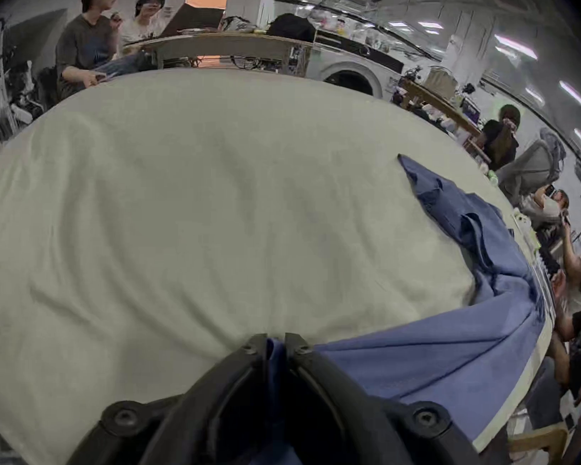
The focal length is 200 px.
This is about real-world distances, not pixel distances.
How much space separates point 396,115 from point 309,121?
0.562m

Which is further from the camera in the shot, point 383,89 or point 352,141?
point 383,89

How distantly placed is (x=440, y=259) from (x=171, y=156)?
0.918ft

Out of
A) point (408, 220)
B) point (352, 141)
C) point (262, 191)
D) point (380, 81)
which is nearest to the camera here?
point (262, 191)

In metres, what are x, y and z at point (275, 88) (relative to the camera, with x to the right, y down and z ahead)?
(-0.029, -0.363, 0.429)

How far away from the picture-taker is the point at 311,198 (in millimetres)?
167

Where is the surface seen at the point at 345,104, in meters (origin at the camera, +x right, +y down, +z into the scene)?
(0.148, -0.333, 0.456)

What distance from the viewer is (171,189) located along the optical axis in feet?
0.457

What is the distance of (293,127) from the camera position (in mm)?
256

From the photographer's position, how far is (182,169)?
0.156m

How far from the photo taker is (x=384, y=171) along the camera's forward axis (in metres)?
0.238

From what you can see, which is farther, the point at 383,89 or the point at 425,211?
the point at 383,89

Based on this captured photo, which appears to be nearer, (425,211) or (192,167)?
(192,167)

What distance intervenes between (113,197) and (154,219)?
0.170 ft

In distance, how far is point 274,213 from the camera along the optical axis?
14.8 centimetres

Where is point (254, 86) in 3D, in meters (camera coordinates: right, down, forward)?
(-0.079, -0.357, 0.408)

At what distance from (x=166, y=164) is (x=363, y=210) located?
0.601ft

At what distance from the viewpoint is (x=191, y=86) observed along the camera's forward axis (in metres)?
0.356

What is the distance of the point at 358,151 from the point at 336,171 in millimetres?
84

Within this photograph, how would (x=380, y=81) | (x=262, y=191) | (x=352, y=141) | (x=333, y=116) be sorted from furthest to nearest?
1. (x=380, y=81)
2. (x=333, y=116)
3. (x=352, y=141)
4. (x=262, y=191)

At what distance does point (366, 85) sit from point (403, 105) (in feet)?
1.051

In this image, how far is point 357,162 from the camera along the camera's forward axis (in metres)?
0.231

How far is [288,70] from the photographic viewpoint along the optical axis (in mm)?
988
